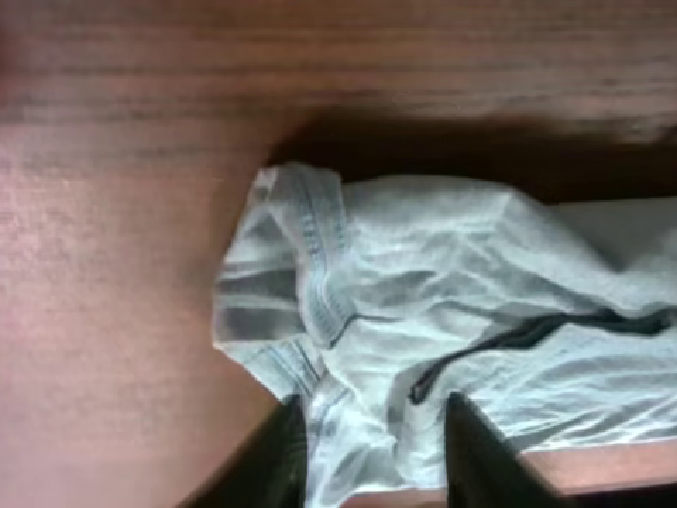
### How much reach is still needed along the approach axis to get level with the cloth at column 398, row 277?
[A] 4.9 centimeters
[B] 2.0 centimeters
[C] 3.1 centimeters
[A] 4.9 centimeters

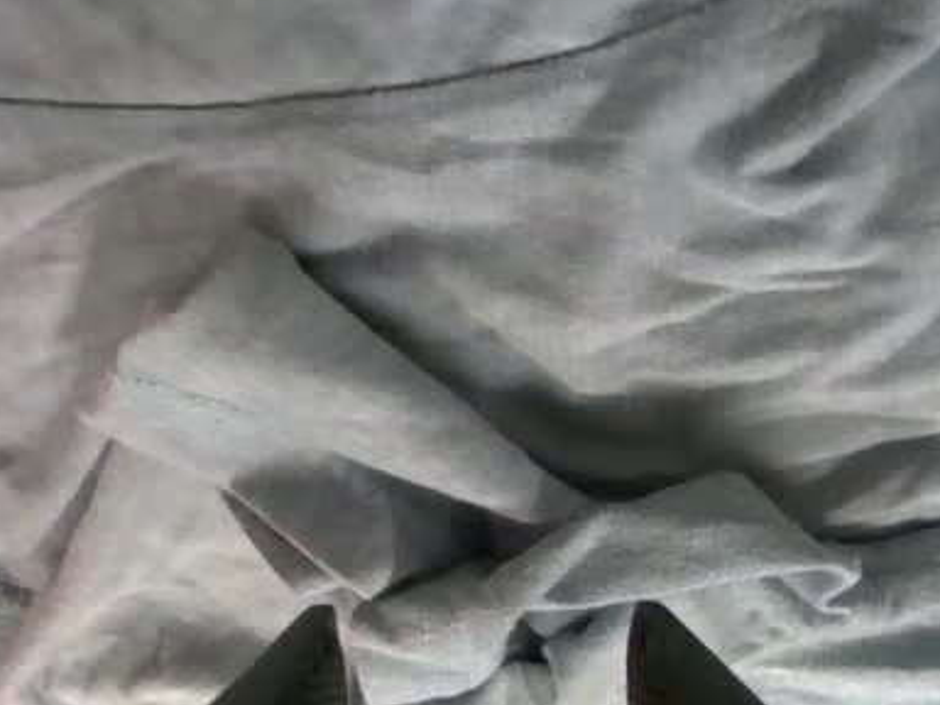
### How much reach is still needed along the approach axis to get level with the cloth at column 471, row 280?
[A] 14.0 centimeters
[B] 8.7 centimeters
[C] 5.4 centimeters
[C] 5.4 centimeters

